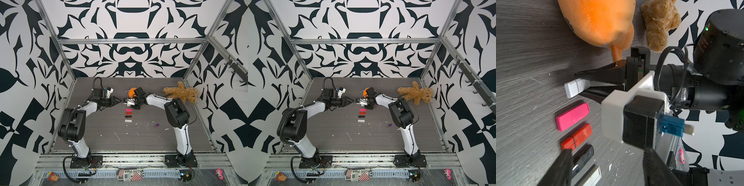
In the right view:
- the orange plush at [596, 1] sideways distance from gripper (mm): 11 left
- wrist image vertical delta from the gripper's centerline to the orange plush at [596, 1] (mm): 78 up
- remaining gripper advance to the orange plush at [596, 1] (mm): 124
